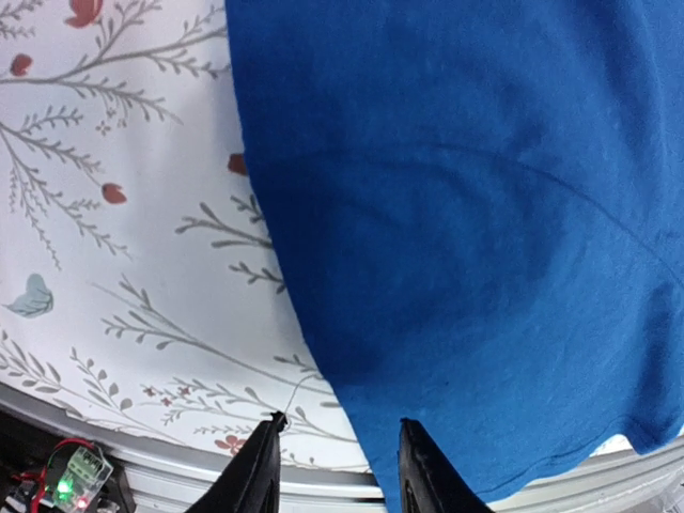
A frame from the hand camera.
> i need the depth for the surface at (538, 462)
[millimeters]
149 millimeters
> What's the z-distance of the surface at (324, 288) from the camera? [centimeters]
9.5 centimeters
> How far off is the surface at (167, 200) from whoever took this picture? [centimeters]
8.3 centimeters
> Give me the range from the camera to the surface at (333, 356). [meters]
0.105 meters
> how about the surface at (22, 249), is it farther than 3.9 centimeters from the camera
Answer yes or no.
Yes
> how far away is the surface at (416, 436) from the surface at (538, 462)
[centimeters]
12.7 centimeters
